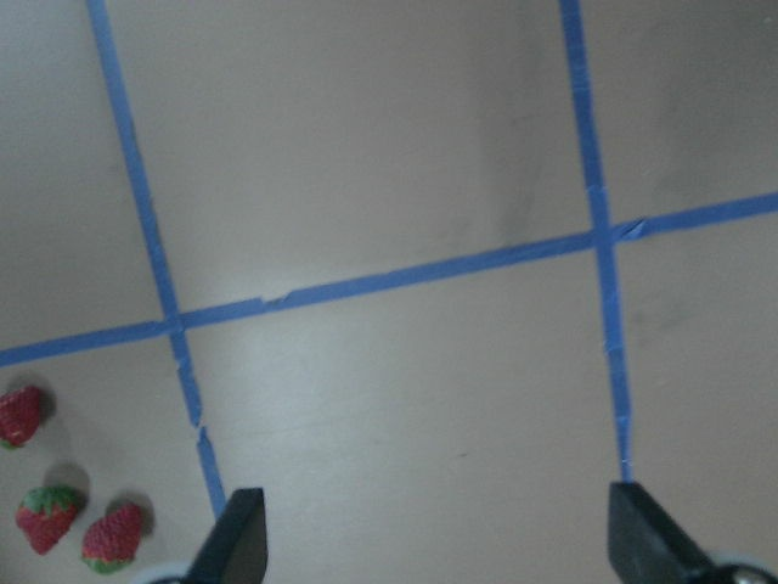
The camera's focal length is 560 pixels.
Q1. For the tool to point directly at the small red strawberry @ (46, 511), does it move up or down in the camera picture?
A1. Down.

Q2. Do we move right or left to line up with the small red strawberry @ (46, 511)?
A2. Left.

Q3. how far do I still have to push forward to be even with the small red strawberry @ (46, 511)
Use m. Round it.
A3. 0.16 meters.

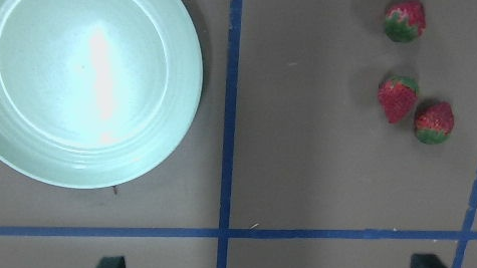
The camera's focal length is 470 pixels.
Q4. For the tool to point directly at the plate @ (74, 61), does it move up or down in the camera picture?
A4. Up.

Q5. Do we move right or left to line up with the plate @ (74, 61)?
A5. Left.

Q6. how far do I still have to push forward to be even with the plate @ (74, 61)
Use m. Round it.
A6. 0.24 meters.

